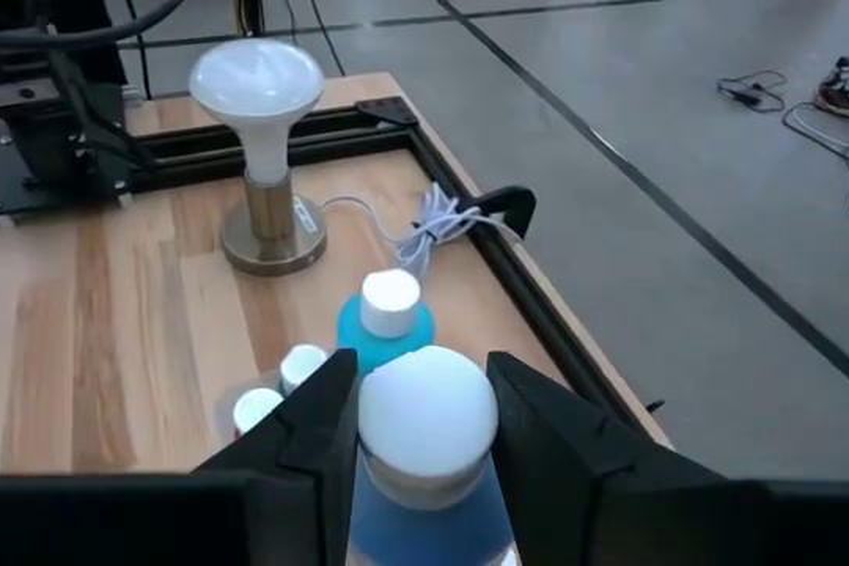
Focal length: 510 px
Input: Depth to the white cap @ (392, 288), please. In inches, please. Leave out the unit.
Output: 9.5
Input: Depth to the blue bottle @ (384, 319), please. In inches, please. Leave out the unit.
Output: 9.4
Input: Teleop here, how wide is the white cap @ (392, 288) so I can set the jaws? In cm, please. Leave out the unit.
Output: 2.6
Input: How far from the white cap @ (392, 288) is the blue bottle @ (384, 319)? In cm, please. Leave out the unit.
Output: 1.5
